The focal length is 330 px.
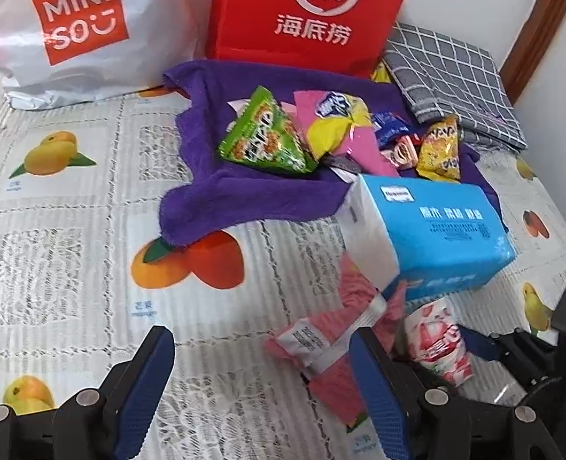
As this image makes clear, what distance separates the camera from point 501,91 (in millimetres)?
538

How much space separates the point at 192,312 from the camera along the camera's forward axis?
208 mm

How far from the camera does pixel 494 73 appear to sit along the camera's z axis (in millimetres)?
534

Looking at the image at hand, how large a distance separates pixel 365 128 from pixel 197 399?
250 millimetres

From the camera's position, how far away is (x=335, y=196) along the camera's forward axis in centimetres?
26.6

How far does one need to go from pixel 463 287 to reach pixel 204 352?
0.765 feet

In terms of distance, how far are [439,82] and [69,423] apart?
0.564 metres

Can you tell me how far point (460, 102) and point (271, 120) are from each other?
353 mm

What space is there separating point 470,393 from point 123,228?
1.019ft

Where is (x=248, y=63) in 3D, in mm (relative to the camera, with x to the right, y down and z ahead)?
(-39, -201, 357)

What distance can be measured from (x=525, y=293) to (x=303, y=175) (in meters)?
0.295

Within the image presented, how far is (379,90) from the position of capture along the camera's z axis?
41.9cm

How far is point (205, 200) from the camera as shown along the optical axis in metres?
0.228

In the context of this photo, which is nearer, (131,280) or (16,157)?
(131,280)

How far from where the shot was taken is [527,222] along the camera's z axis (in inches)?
15.41

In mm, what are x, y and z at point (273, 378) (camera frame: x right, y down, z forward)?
(-5, 95, 195)

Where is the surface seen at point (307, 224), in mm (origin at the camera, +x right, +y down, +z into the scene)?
(21, -5, 277)

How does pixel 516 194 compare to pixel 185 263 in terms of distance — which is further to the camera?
pixel 516 194

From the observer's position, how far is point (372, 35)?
0.368m

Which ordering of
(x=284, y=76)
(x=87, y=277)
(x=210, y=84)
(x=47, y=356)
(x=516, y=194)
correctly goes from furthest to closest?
(x=516, y=194) → (x=284, y=76) → (x=210, y=84) → (x=87, y=277) → (x=47, y=356)

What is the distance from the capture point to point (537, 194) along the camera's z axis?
0.462 meters

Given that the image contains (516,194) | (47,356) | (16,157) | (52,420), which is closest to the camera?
(52,420)

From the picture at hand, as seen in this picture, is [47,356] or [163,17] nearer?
[47,356]
